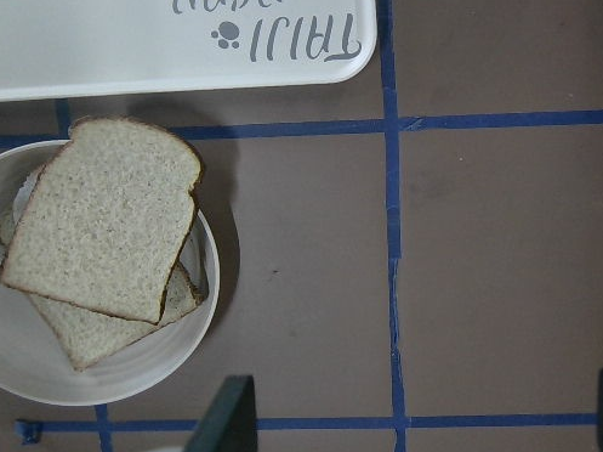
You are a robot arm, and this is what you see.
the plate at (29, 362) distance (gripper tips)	17 inches
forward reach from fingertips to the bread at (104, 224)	9 inches
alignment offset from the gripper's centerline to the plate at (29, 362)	Left 12 inches, down 4 inches
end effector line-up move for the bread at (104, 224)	Left 8 inches, up 0 inches
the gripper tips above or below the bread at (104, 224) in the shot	Below
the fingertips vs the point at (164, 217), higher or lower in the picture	Lower
